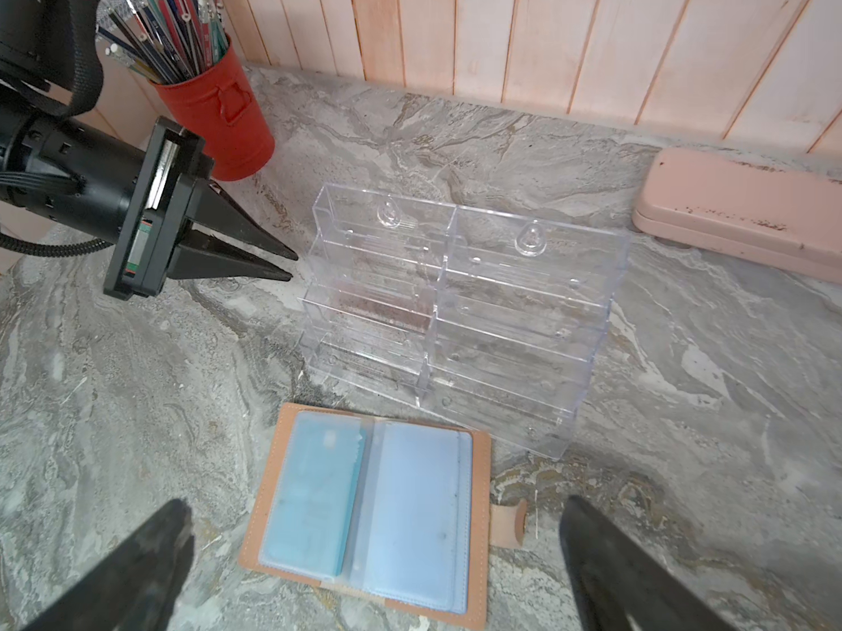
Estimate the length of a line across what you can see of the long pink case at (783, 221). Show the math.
Physical span ~ 7.1 cm
Endpoints: (775, 267), (793, 171)
Span in the image = sqrt((793 - 775)**2 + (267 - 171)**2) = 98 px
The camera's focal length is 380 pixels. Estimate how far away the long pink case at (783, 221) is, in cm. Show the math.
Depth = focal length * physical span / span in the image = 380 * 7.1 / 98 = 27.5 cm
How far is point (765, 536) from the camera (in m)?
0.22
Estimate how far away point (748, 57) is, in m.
0.33
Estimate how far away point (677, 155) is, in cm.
31.8
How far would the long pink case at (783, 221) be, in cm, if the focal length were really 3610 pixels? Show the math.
Depth = focal length * physical span / span in the image = 3610 * 7.1 / 98 = 261.5 cm
